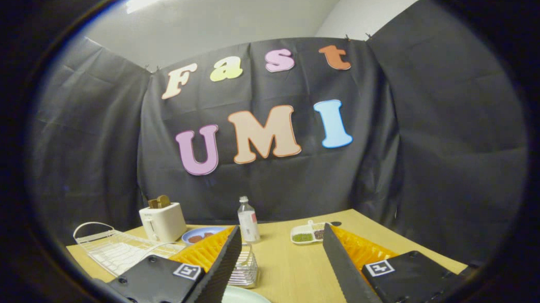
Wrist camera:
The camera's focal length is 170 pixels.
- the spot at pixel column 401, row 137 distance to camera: 78.0 cm
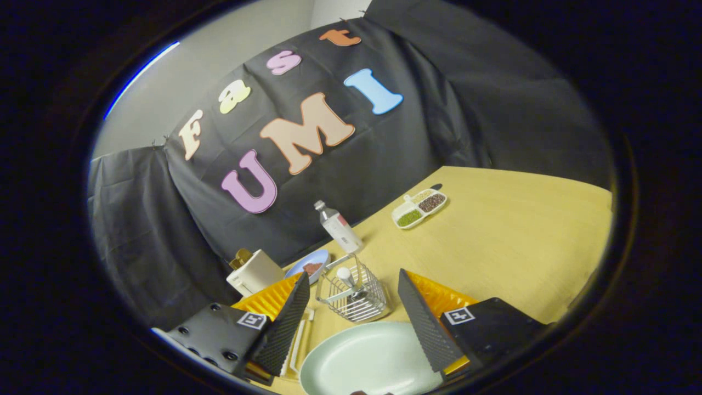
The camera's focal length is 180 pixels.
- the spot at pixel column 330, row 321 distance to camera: 27.9 cm
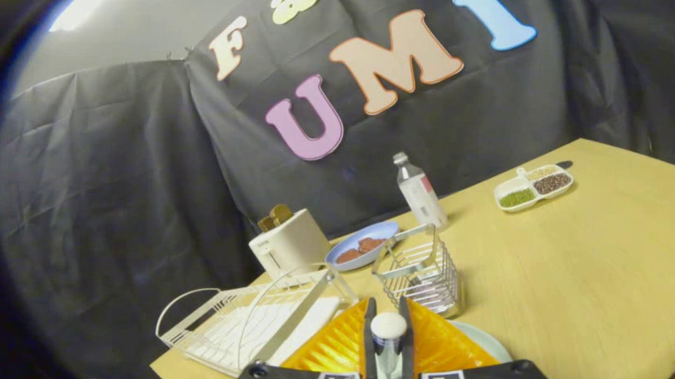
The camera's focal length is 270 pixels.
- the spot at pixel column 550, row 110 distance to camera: 55.3 cm
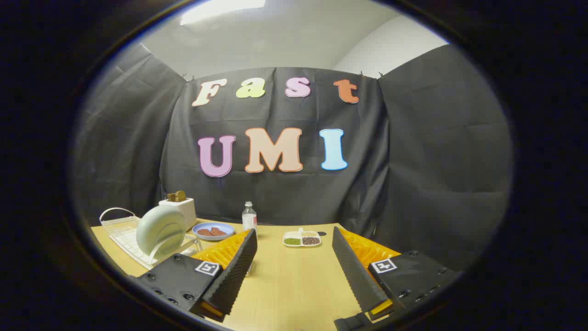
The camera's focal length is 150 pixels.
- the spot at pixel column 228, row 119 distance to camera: 94.1 cm
